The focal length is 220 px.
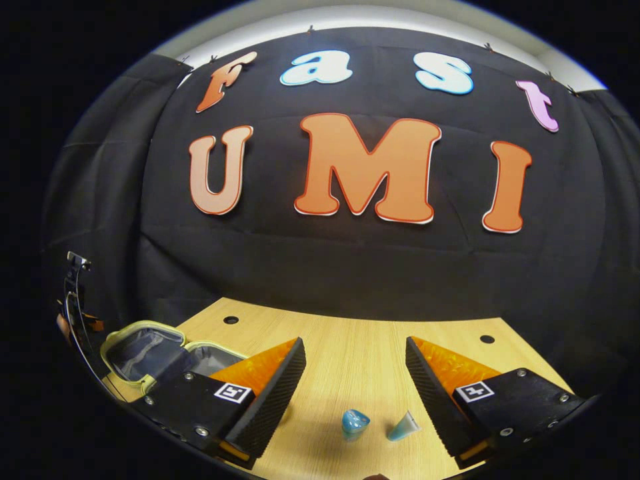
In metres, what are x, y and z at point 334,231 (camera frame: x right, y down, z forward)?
(0.037, -0.024, 0.553)

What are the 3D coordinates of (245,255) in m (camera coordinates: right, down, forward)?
(-0.236, 0.053, 0.642)

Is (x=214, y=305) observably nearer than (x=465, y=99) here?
No

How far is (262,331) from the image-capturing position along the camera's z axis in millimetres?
584

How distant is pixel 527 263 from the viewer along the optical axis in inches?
17.04

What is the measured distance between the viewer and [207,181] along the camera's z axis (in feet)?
2.00

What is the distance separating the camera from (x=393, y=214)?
500 millimetres

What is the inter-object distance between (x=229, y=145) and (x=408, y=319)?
84.0cm

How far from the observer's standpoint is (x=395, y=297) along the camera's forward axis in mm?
588

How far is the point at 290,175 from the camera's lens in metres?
0.54

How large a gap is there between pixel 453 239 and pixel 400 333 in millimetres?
354

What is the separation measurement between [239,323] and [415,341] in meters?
0.63

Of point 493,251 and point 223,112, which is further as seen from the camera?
point 223,112

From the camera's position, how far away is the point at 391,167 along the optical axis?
467 millimetres

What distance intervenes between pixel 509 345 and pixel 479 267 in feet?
1.04

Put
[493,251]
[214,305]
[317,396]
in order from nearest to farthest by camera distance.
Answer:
[317,396]
[493,251]
[214,305]

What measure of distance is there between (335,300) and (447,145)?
1.946ft

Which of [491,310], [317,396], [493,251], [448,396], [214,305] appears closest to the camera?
[448,396]

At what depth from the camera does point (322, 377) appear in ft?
1.32

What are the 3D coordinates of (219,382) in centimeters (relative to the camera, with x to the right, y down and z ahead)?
(-5.4, 7.6, 7.3)

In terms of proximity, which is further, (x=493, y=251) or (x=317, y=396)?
(x=493, y=251)

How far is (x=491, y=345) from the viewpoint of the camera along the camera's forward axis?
40.8 centimetres

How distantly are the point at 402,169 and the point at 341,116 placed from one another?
22.5 centimetres
